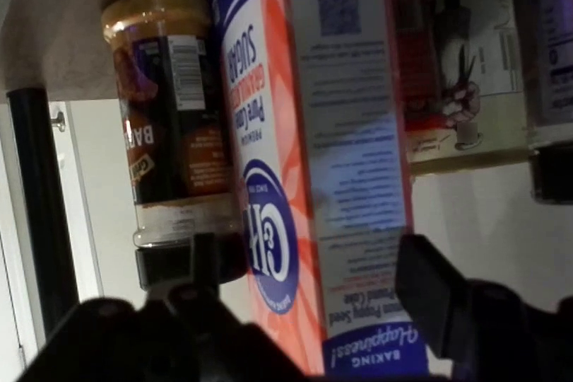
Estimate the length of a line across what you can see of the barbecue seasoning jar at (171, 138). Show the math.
Physical size ≈ 4.8 cm
Endpoints: (125, 145), (223, 131)
Size in the image = √((223 − 125)² + (145 − 131)²) = 99 px
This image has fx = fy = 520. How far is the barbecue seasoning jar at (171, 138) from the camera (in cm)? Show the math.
Distance from the camera = focal length × physical size ÷ size in the image = 520 × 4.8 ÷ 99 = 25.2 cm
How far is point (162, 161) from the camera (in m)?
0.240
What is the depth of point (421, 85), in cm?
23.8
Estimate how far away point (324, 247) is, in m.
0.175
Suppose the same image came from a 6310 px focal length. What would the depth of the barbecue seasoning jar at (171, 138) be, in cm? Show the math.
Distance from the camera = focal length × physical size ÷ size in the image = 6310 × 4.8 ÷ 99 = 305.9 cm
